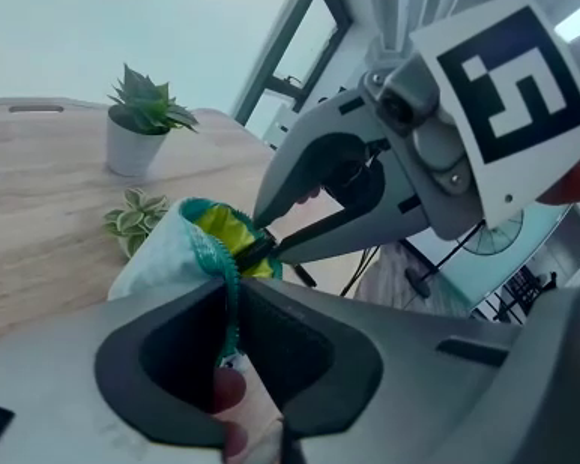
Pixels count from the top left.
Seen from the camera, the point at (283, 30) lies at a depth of 106.0 cm.
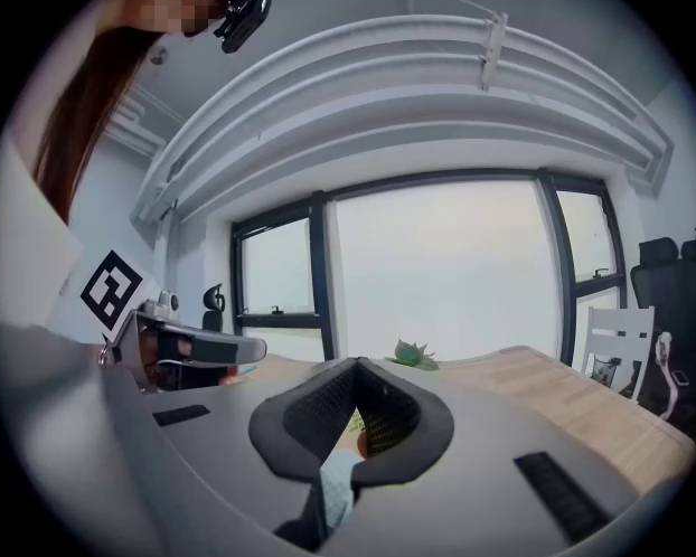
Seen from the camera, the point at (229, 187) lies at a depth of 111.2 cm.
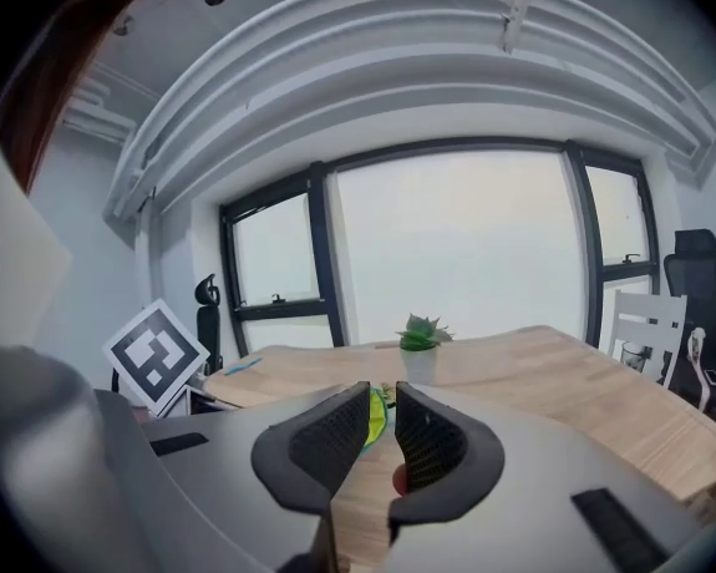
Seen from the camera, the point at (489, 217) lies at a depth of 89.3 cm.
